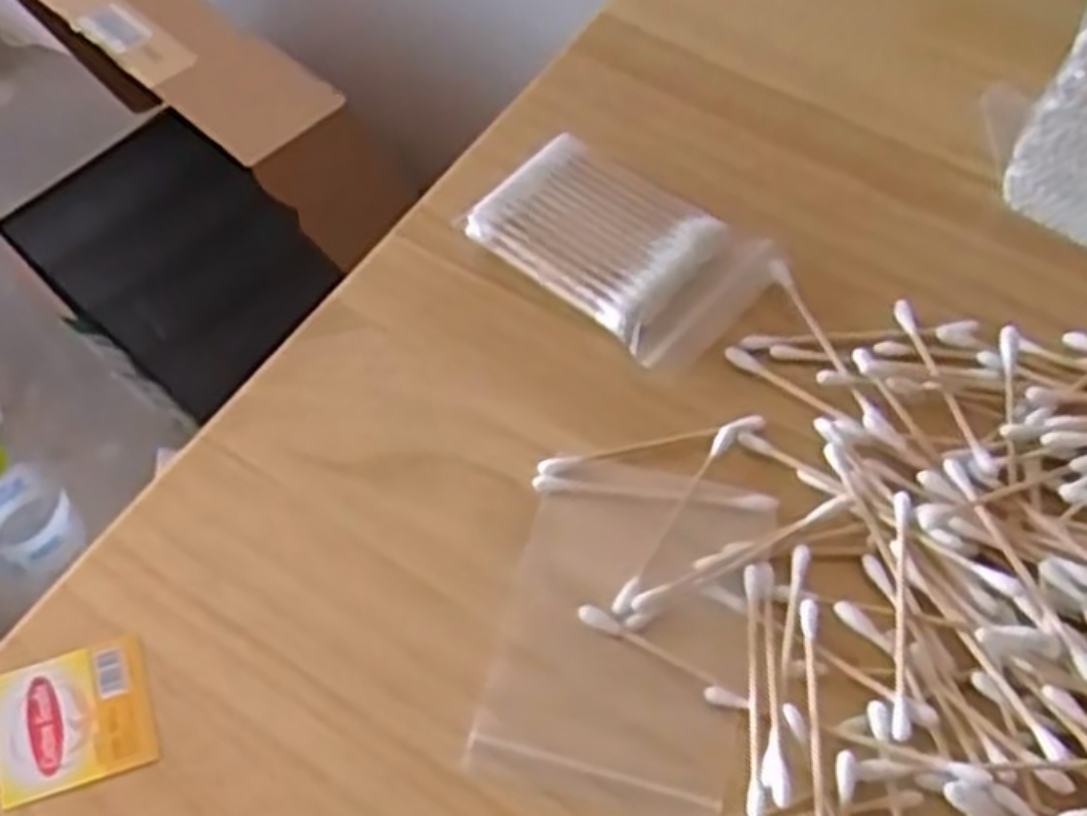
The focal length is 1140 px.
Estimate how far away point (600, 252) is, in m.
0.374
